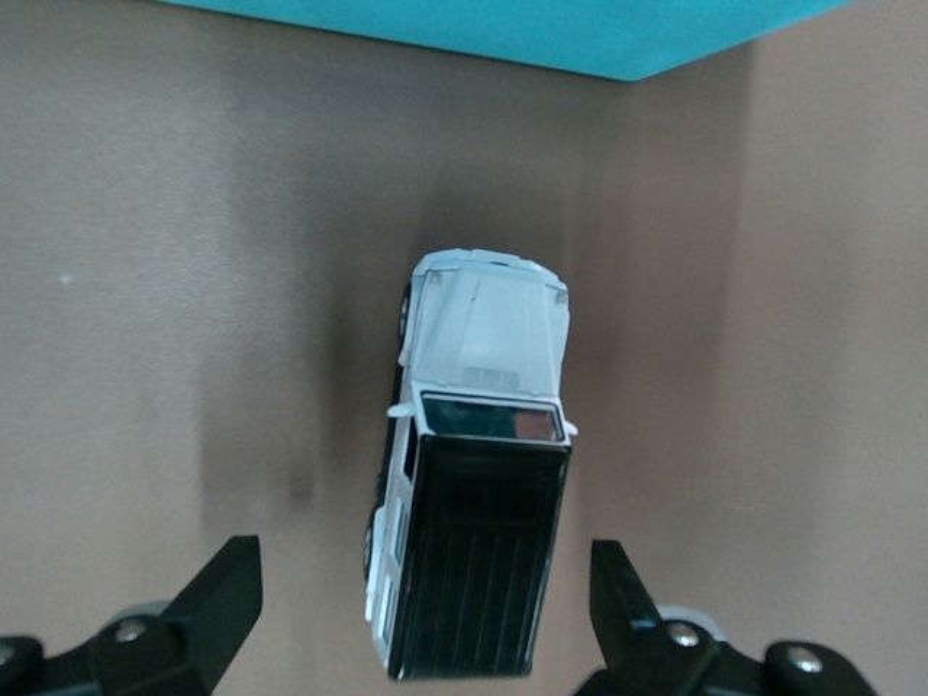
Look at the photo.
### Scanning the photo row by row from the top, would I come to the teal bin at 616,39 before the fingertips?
yes

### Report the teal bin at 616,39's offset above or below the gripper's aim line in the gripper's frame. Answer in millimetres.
146 up

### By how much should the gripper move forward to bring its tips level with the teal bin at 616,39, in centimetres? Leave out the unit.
0.6

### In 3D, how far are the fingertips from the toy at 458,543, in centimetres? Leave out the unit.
1.8

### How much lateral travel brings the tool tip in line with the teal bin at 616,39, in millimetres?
52 to the right

